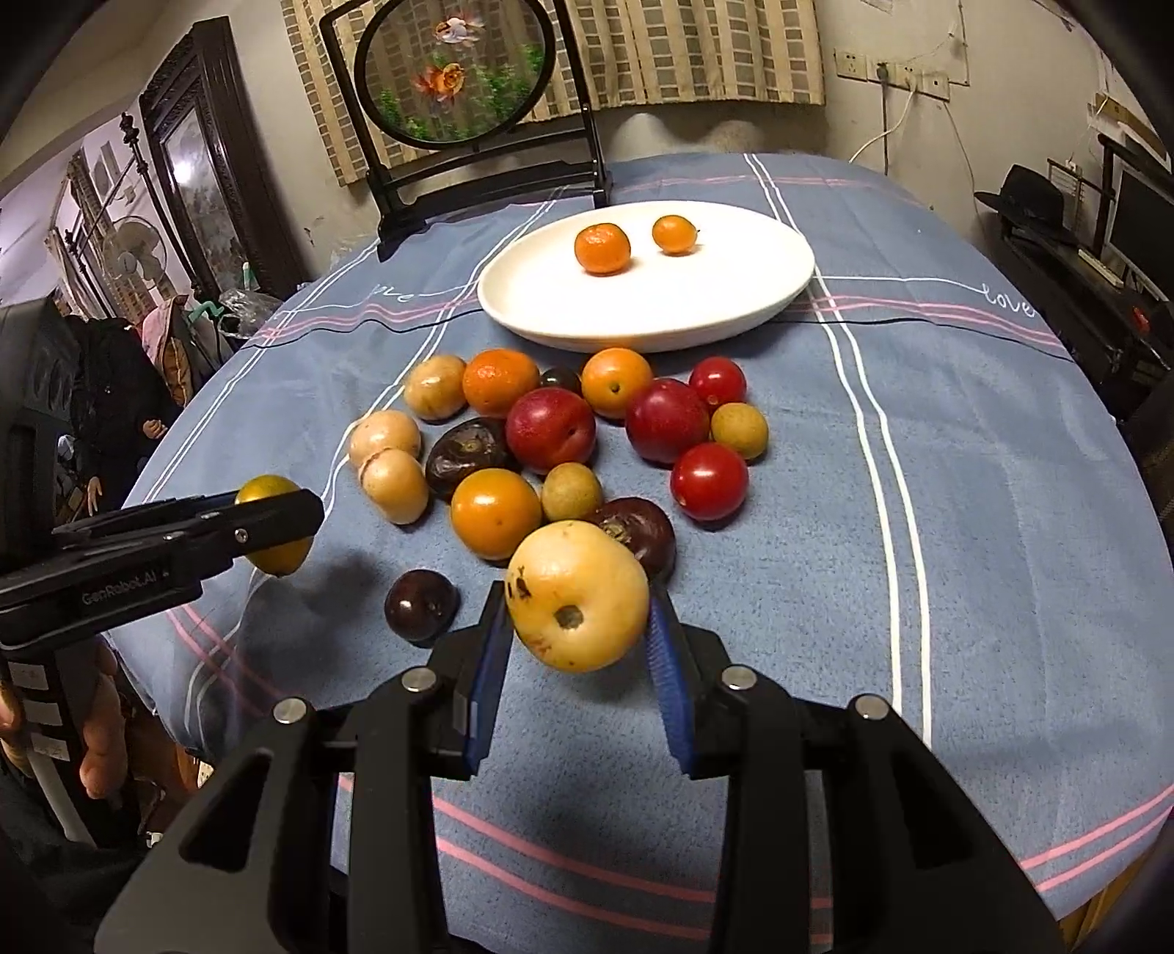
[request] Rebuilding this photo as paper cutout layers, should the tan round fruit at x=577, y=588 be placed behind the pale yellow fruit at x=393, y=475?
[reply] no
[request] A horizontal scan of the image sees the pale yellow fruit at x=393, y=475 before the tan round fruit at x=577, y=588. At which edge, right or left, does the scan finish?
[reply] right
